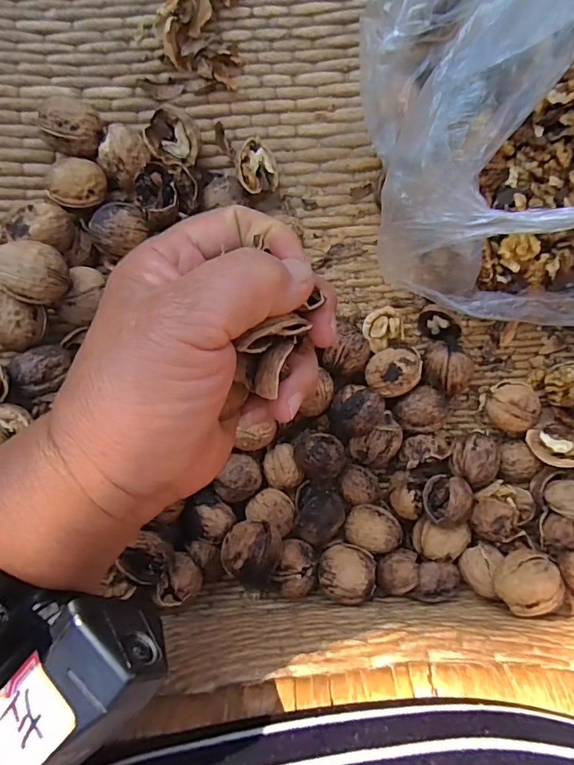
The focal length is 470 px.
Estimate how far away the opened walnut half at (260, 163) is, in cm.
29.2
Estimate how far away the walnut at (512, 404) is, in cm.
30.4
